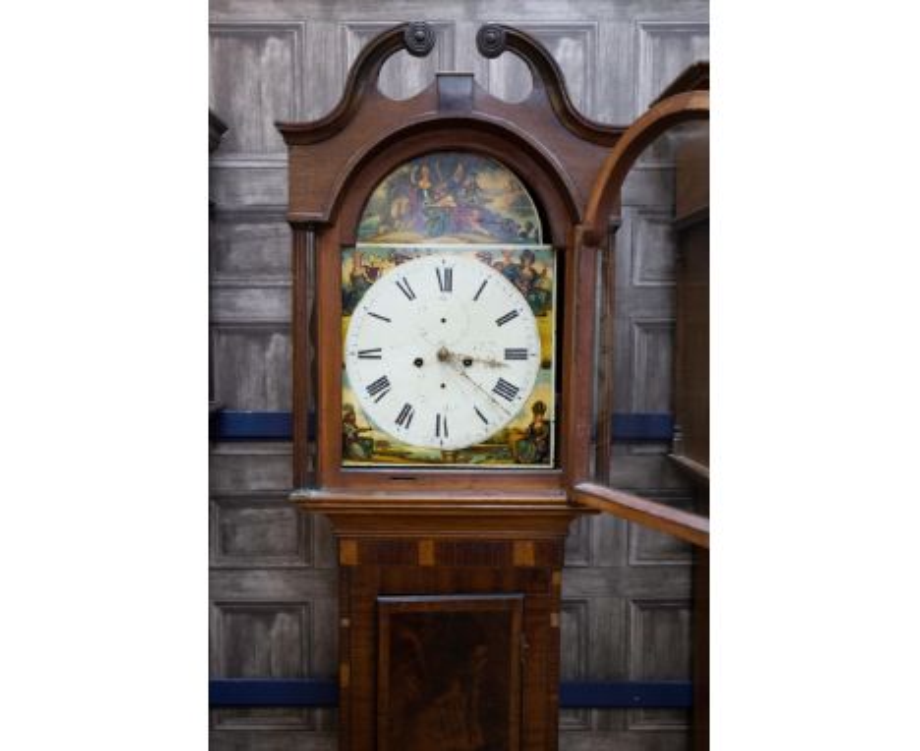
The depth of the point at x=637, y=280 is one hundred ninety-six centimetres.
Measured point to point, the white enamel dial at x=443, y=352 and the point at x=254, y=600 are seventy-five centimetres apart.
The camera is separated from the white enamel dial at x=443, y=352 by one hundred fifty-nine centimetres.
The estimated depth of the point at x=647, y=34 from the camera is one hundred ninety-two centimetres.
The distance from the point at x=647, y=34 to the point at x=637, y=280 is forty-seven centimetres.
Measured from the camera, the point at x=254, y=600 is two hundred one centimetres away.
The point at x=443, y=643 sits one hundred sixty centimetres from the camera.
